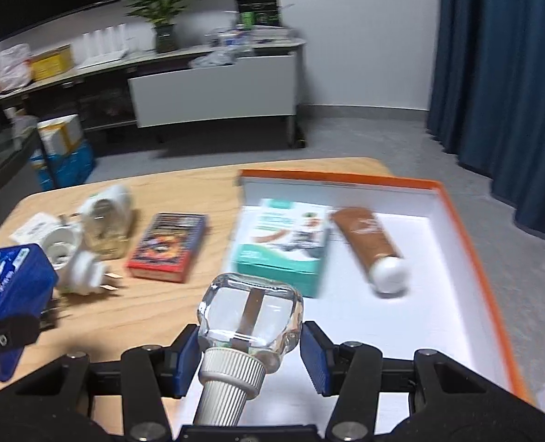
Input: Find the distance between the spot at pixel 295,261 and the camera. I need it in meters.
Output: approx. 0.28 m
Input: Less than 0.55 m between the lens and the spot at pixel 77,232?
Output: yes
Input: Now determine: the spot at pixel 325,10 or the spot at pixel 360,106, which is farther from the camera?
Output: the spot at pixel 360,106
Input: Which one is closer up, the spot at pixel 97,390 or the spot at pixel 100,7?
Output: the spot at pixel 97,390
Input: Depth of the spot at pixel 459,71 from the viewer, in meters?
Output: approx. 1.21 m
